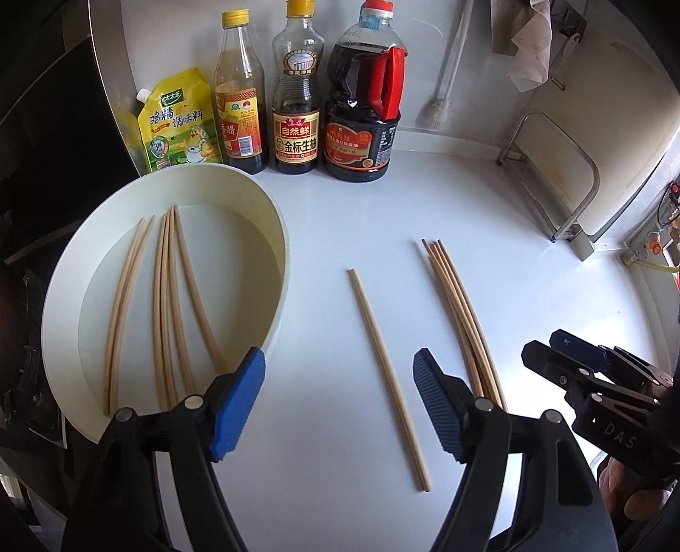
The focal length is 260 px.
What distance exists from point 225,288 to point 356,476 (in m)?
0.207

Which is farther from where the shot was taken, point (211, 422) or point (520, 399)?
point (520, 399)

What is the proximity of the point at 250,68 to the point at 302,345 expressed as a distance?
0.317 meters

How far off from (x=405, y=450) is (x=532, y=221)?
428mm

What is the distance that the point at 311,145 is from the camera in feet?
1.033

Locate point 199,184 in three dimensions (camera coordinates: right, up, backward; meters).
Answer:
(-0.162, 0.115, -0.254)

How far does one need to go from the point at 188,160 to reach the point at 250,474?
409mm

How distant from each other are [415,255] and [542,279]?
215mm

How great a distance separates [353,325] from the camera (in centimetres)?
24.9

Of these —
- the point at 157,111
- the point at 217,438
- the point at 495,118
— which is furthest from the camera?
the point at 495,118

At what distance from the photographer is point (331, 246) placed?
0.292 m

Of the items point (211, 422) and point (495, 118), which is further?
point (495, 118)

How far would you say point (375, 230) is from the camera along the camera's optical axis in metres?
0.310

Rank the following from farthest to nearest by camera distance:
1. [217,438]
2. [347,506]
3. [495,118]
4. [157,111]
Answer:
1. [495,118]
2. [157,111]
3. [347,506]
4. [217,438]

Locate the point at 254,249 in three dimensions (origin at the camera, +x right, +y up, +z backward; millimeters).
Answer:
(-86, 35, -252)

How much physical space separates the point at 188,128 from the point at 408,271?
369mm

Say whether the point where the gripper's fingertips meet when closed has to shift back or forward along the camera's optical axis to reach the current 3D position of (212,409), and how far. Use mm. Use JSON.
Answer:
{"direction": "back", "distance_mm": 60}

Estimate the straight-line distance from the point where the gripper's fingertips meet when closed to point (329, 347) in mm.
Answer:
108

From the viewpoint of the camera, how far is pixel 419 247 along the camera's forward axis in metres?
0.304

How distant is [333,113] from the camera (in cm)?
27.4

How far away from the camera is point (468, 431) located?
0.215 feet

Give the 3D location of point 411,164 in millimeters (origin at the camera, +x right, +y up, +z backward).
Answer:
(121, 203, -394)

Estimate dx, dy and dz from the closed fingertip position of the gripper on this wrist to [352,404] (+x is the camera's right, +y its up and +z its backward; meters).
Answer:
(0.011, -0.070, -0.080)

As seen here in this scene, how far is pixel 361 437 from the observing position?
19.6 cm

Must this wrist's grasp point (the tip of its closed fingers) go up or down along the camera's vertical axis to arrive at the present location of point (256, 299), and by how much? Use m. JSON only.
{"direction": "up", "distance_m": 0.021}

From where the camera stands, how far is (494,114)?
35.1cm

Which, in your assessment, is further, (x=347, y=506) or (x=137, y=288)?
(x=137, y=288)
